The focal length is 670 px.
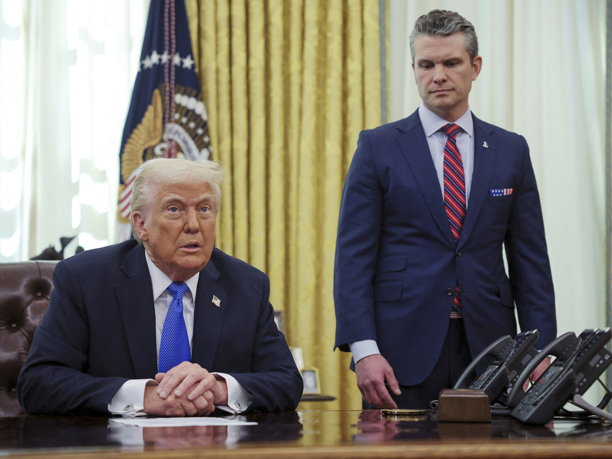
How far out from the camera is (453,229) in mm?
1996

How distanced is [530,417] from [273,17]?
3024 mm

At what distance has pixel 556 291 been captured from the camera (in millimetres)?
3789

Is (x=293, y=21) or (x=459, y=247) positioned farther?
(x=293, y=21)

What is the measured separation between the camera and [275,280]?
3569 millimetres

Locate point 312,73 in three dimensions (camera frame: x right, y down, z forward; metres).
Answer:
(0.04, -0.85, 3.64)

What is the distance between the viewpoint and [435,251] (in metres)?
1.97

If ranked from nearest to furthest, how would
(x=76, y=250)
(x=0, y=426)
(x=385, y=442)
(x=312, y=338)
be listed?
1. (x=385, y=442)
2. (x=0, y=426)
3. (x=76, y=250)
4. (x=312, y=338)

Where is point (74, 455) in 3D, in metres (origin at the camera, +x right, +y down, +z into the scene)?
(-0.25, 0.24, 0.71)

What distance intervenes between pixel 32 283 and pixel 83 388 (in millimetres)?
691

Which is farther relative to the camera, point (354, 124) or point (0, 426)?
point (354, 124)

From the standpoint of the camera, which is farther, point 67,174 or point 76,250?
point 67,174

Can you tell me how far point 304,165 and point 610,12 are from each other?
1.98m

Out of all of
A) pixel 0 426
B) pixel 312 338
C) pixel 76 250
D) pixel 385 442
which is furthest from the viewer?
pixel 312 338

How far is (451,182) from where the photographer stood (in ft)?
6.69

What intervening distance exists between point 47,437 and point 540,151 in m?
3.48

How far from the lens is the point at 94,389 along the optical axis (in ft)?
4.64

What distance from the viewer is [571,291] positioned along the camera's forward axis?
12.4ft

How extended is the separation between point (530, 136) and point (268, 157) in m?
1.52

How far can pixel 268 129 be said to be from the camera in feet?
12.1

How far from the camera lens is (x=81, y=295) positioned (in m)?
1.60

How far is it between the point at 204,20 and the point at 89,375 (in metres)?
2.57

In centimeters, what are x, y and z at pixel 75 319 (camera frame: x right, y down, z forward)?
(-55, 21, 157)
